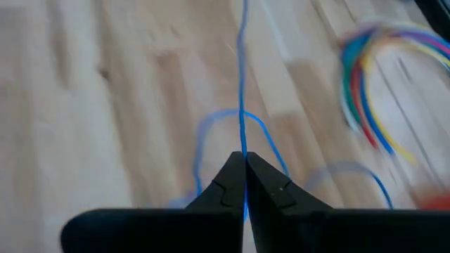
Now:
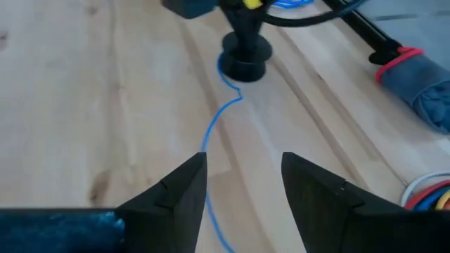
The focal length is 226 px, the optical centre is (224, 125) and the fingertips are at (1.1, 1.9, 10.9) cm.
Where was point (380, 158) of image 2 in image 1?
[343, 3]
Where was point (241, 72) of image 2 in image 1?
out of view
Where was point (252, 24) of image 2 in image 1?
out of view
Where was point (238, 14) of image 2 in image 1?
out of view
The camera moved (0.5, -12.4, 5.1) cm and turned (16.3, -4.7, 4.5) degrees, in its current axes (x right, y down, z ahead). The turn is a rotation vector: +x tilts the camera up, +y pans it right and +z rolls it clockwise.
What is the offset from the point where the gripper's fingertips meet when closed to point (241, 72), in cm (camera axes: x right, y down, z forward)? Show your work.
Same point in image 1: out of view, so can't triangulate
Depth by eye ≈ 28.7 cm
Right of the camera = (x − centre x) × depth / focal length = (241 − 224) × 28.7 / 226 = 2.2 cm
Down from the camera = (y − centre y) × depth / focal length = (72 − 125) × 28.7 / 226 = -6.7 cm
From the fingertips = (right, down, depth) − fingertips = (2.2, -6.7, 28.7) − (1.1, 1.9, 10.9) = (1.1, -8.6, 17.8) cm
Between the fingers? no
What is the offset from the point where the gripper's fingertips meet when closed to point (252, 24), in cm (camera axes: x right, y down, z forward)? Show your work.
Same point in image 1: out of view, so can't triangulate
Depth by eye ≈ 25.1 cm
Right of the camera = (x − centre x) × depth / focal length = (252 − 224) × 25.1 / 226 = 3.1 cm
Down from the camera = (y − centre y) × depth / focal length = (24 − 125) × 25.1 / 226 = -11.2 cm
From the fingertips = (right, down, depth) − fingertips = (3.1, -11.2, 25.1) − (1.1, 1.9, 10.9) = (2.0, -13.1, 14.2) cm
Between the fingers? no
